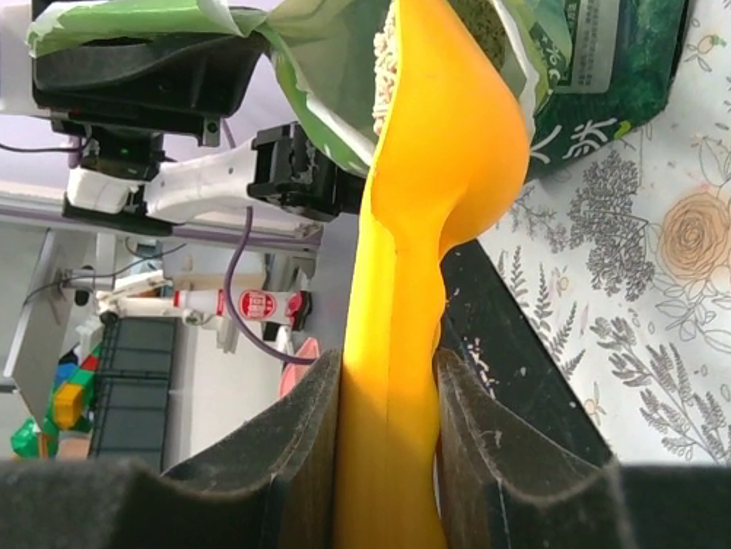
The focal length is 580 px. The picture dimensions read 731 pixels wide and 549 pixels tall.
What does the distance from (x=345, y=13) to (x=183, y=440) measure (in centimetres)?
271.1

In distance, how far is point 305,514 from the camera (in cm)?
7.7

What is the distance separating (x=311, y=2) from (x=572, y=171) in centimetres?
18.9

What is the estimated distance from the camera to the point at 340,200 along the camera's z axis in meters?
0.562

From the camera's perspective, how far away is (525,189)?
38.0cm

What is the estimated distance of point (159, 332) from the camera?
3040mm

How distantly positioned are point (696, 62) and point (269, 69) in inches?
25.85

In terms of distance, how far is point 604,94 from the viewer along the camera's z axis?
0.891 ft

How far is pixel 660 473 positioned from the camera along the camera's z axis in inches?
1.30

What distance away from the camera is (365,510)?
0.365 ft

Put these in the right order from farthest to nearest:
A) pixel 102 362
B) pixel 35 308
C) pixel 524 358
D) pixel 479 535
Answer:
pixel 102 362
pixel 35 308
pixel 524 358
pixel 479 535

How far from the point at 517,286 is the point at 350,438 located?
0.280m

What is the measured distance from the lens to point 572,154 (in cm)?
31.4

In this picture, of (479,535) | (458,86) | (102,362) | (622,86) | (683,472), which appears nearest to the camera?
(683,472)

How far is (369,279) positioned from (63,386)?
2967 mm

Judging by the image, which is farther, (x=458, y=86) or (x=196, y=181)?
(x=196, y=181)

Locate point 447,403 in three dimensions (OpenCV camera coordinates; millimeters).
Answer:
(15, 24, 106)

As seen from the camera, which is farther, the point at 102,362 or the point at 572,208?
the point at 102,362

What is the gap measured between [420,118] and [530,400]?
0.245 m

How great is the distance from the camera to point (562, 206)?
0.341m

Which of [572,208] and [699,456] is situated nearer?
[699,456]

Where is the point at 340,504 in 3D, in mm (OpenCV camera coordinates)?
(-5, 46, 113)

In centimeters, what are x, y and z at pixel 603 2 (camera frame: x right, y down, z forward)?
(11.0, -12.6, 25.9)
